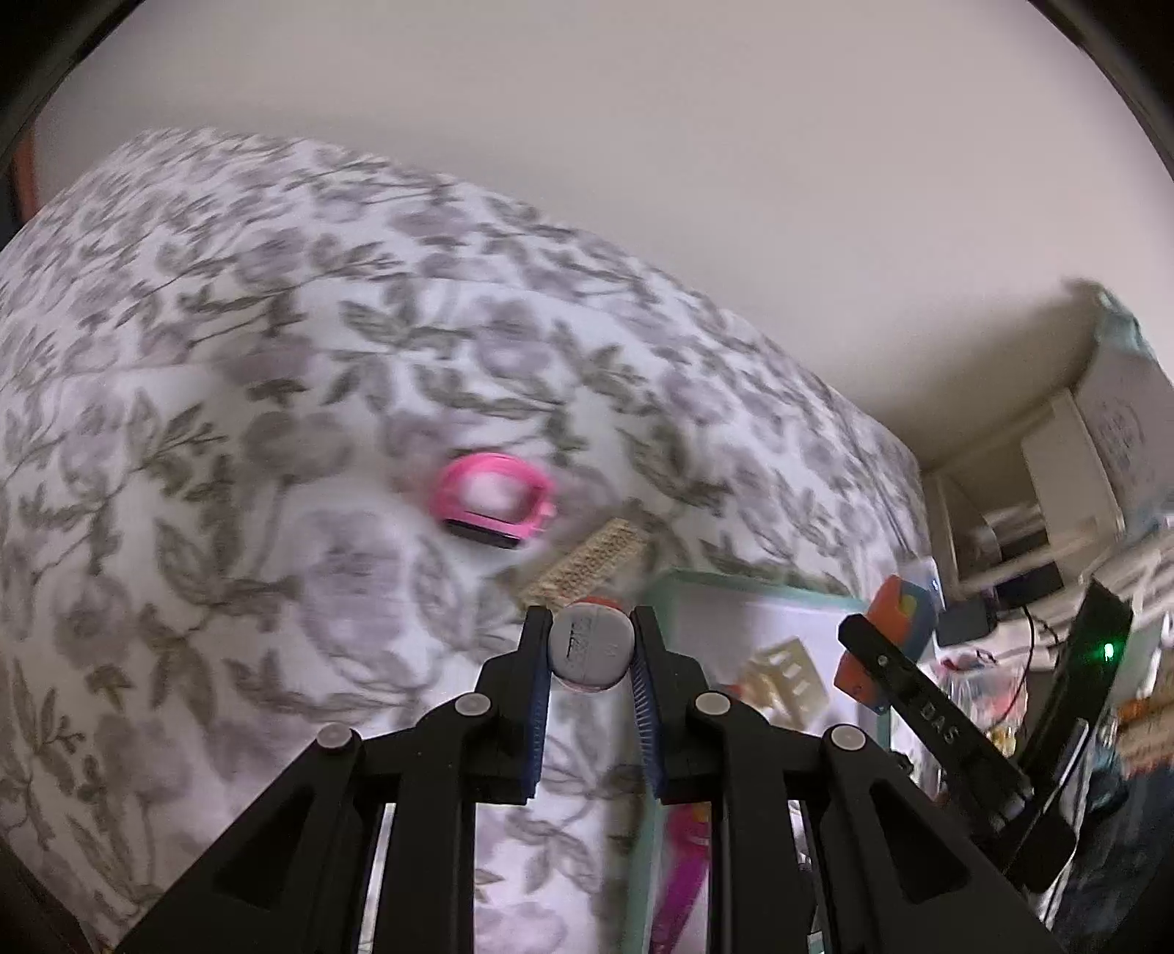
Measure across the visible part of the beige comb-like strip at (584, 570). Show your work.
Real span ≈ 2.5 cm
Opposite edges: (569, 551), (598, 588)
Span in the image = √((598 - 569)² + (588 - 551)²) = 47 px
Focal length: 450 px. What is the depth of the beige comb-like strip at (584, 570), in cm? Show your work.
Distance = focal length · real span / span in the image = 450 · 2.5 / 47 = 23.9 cm
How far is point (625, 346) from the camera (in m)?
0.332
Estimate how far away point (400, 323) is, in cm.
26.2
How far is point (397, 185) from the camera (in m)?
0.315
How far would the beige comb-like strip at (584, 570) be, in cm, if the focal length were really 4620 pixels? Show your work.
Distance = focal length · real span / span in the image = 4620 · 2.5 / 47 = 245.7 cm
